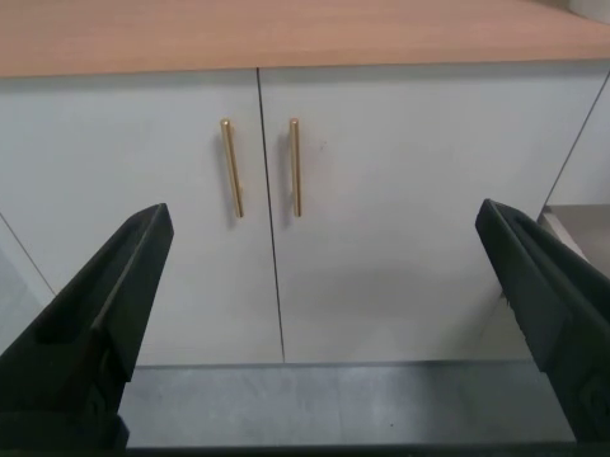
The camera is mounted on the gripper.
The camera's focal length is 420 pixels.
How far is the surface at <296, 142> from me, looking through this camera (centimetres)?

It's roughly 49.2 cm from the lens.

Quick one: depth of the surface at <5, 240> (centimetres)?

I'd estimate 63.2 cm.

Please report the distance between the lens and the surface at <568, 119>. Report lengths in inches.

Close to 20.4 in.

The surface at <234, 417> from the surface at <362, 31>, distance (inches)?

~32.3 in

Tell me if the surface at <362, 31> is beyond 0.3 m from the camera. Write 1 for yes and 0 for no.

1

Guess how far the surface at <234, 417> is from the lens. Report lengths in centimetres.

Estimated at 92.1 cm.

